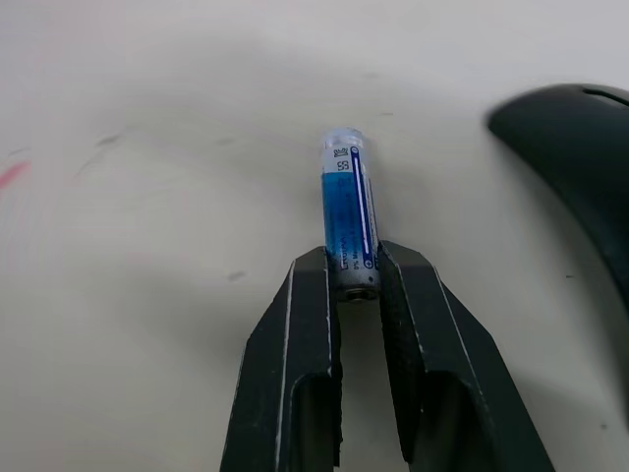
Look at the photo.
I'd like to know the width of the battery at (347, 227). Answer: About 1.3 cm
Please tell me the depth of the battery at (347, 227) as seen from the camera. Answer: About 9.7 cm
